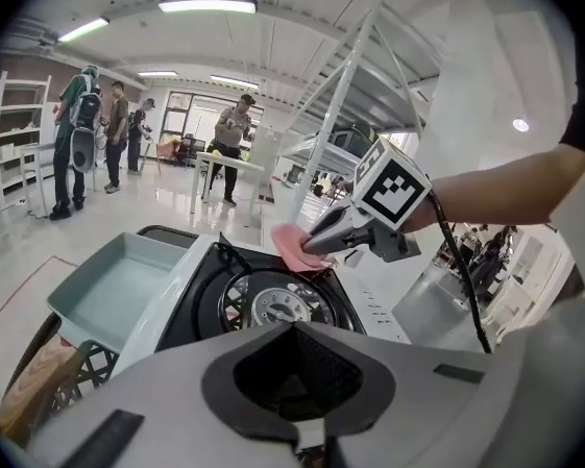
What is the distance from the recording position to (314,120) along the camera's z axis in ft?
4.72

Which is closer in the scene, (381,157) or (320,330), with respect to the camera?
(320,330)

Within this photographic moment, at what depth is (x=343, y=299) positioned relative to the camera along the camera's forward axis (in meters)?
0.21

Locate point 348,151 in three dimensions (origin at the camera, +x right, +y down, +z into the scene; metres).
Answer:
(0.287, -0.425, 0.732)

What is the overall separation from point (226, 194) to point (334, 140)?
7.347ft

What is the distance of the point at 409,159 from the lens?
150 millimetres

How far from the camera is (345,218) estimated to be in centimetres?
21.5

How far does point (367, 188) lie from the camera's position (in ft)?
0.49

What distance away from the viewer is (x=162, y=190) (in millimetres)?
2178

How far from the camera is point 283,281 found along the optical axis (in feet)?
0.68

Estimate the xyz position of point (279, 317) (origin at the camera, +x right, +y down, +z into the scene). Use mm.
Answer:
(-14, 94, 162)

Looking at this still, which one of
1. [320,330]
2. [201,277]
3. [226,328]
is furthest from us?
[201,277]

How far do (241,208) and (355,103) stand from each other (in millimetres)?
2207

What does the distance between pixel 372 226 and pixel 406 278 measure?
719 millimetres

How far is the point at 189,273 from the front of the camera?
6.32 inches

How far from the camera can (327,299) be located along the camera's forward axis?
0.20 meters

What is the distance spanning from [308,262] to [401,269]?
0.64 m

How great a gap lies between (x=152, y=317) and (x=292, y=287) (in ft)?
0.53

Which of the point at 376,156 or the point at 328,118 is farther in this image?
the point at 328,118

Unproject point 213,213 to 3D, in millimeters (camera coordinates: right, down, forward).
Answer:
(-1142, -310, 2113)

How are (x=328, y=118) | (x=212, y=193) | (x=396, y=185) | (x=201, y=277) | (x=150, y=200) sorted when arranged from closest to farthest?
(x=396, y=185) < (x=201, y=277) < (x=328, y=118) < (x=150, y=200) < (x=212, y=193)

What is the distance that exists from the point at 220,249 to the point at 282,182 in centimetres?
197.0

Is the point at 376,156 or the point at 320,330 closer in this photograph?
the point at 320,330
